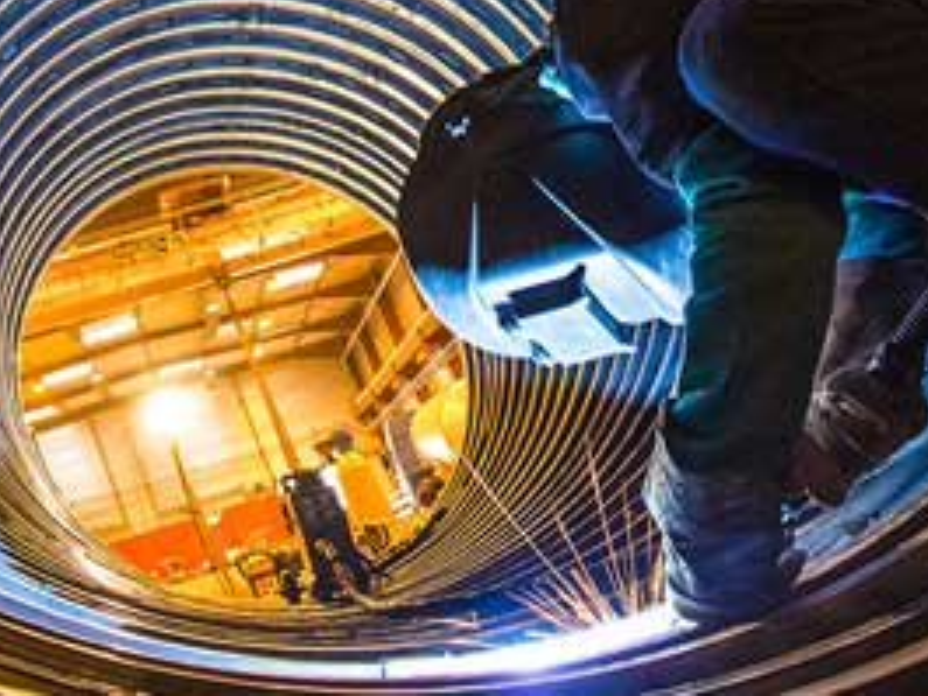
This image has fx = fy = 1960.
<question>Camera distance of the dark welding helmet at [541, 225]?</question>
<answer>Approximately 2.37 meters.</answer>
